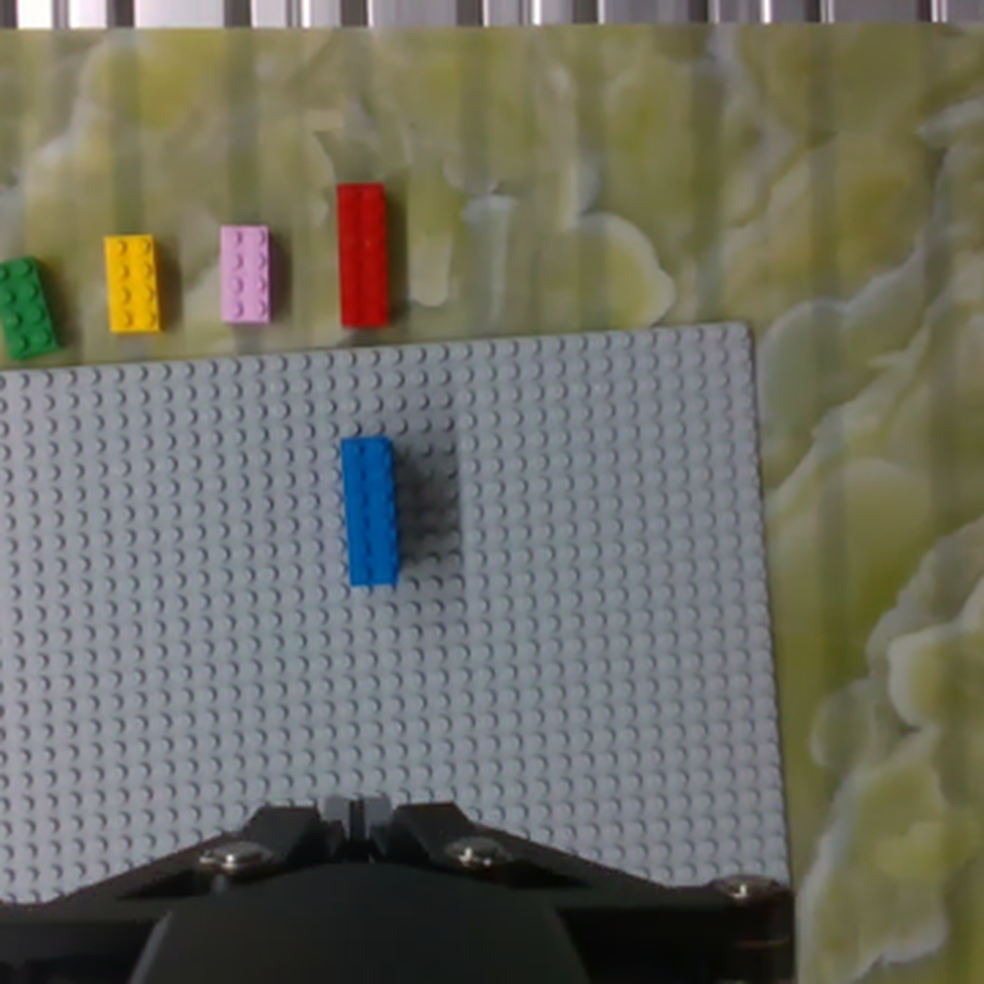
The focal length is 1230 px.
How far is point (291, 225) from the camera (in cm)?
42.0
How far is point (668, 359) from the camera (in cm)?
41.9
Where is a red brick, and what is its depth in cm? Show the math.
Location: (364, 252)
Edges: (361, 183), (366, 325)
Apparent span = sqrt((366 - 361)^2 + (325 - 183)^2) = 142 px
Real span: about 4.7 cm
Distance = focal length * real span / apparent span = 1230 * 4.7 / 142 = 40.7 cm
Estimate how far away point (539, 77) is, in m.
0.422
